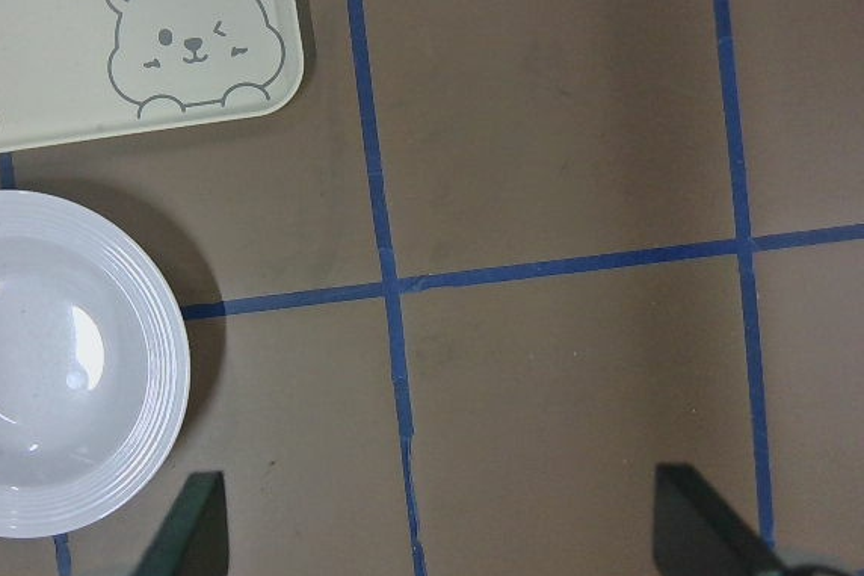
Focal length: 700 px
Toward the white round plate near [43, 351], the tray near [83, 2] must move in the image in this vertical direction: down.
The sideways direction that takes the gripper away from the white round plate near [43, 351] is right.
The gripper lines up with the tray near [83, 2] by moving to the left.
